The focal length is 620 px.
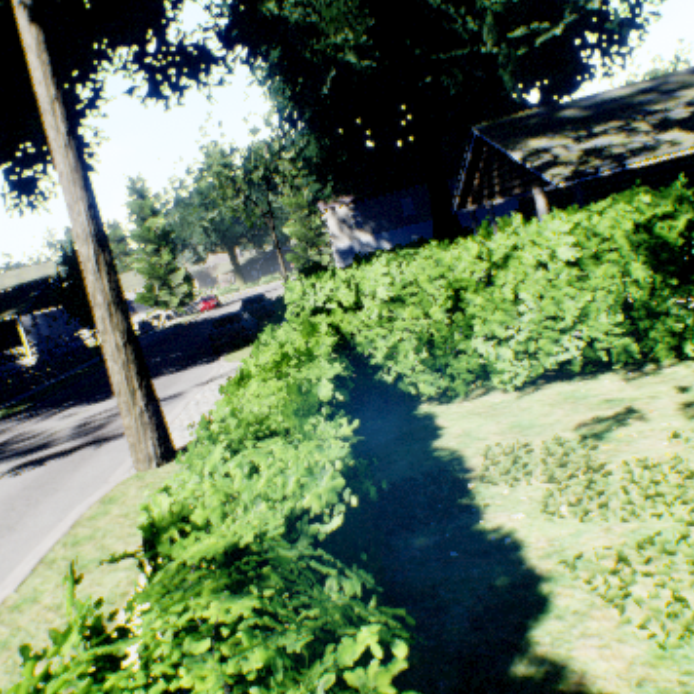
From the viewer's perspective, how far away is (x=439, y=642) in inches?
214

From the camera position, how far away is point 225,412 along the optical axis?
6.26m

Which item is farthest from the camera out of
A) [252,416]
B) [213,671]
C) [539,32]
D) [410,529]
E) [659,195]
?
[539,32]

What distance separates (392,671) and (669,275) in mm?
10209

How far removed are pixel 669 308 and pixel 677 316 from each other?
0.85 ft

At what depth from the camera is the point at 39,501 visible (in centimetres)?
1220

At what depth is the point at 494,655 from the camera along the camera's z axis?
5128 mm

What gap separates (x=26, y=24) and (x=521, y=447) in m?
11.7

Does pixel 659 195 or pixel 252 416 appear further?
pixel 659 195

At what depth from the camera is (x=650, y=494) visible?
275 inches

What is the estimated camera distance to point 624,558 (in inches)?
235

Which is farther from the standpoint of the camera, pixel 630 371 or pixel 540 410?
pixel 630 371

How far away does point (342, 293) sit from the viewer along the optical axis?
12.2 m

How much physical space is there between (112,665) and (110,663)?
0.39ft

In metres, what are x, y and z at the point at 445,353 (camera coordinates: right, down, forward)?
(1.84, 0.14, 12.15)

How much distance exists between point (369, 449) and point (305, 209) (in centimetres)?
6887

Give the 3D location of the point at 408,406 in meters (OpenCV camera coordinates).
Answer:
(1.19, 1.21, 12.73)

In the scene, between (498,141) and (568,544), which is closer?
(568,544)

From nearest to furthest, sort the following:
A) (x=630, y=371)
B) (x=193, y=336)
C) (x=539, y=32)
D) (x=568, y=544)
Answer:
(x=568, y=544) → (x=630, y=371) → (x=539, y=32) → (x=193, y=336)

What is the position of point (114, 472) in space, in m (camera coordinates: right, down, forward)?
(-5.02, 2.69, 13.01)

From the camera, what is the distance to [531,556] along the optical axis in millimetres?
6420

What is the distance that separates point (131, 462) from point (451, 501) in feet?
26.8

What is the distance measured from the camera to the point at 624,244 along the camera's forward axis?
35.4 ft
